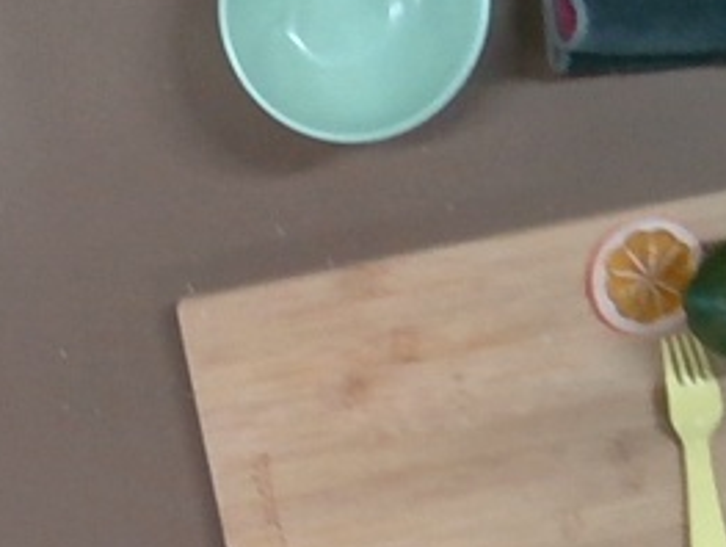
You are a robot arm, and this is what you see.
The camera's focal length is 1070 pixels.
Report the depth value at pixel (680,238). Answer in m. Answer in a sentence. Pixel (680,238) has a depth from the camera of 0.563 metres.
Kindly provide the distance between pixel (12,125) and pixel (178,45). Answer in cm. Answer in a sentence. Pixel (178,45) lies at a distance from pixel (12,125) of about 9.3 centimetres.
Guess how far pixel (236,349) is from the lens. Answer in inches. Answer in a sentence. Pixel (236,349) has a depth from the camera of 21.5 inches.
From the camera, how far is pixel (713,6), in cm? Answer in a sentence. Measured from the camera, pixel (713,6) is 54.1 centimetres away.
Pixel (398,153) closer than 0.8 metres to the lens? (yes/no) yes
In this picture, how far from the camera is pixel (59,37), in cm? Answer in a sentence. The z-distance from the camera to pixel (59,37) is 52.6 centimetres.
